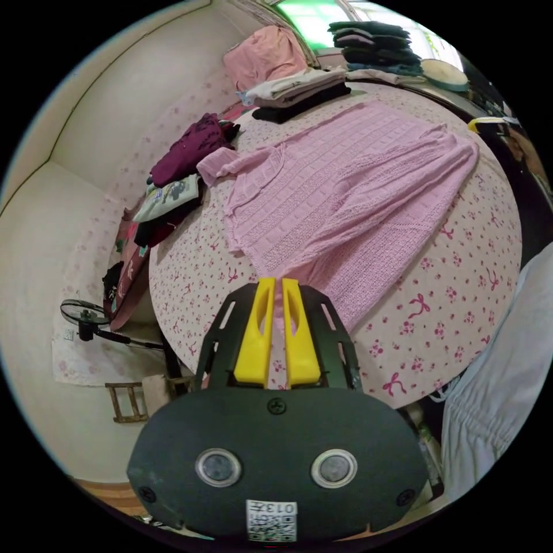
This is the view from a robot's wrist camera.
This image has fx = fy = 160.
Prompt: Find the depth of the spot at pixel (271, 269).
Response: About 11.1 inches.

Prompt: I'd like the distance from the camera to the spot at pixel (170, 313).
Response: About 16.0 inches.

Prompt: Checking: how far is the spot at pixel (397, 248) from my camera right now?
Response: About 7.3 inches.

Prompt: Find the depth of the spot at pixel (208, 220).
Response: About 16.8 inches.

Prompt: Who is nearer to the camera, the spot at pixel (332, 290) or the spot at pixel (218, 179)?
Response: The spot at pixel (332, 290).

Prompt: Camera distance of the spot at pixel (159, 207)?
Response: About 16.5 inches.

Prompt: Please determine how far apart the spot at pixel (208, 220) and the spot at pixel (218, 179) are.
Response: About 7.7 inches.

